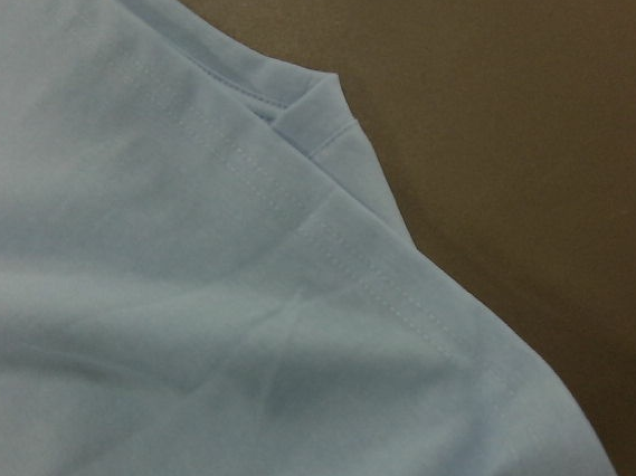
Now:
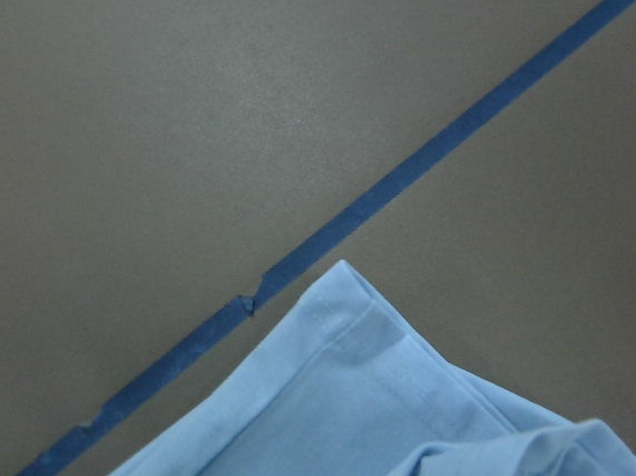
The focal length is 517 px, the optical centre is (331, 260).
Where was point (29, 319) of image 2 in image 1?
out of view
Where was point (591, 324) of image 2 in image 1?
out of view
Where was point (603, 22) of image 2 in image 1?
out of view
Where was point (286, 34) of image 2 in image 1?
out of view
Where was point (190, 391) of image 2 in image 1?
out of view
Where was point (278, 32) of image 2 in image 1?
out of view
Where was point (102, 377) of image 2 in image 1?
out of view
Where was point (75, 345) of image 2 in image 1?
out of view
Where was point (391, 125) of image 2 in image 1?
out of view
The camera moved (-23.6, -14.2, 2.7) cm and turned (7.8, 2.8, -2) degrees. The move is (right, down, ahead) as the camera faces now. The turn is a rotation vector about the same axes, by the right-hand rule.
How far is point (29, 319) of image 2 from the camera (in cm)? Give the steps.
Same point in image 1: out of view, so can't triangulate
Estimated depth ≈ 21.2 cm
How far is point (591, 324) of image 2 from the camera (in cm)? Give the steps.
Same point in image 1: out of view, so can't triangulate
Estimated depth ≈ 19.6 cm
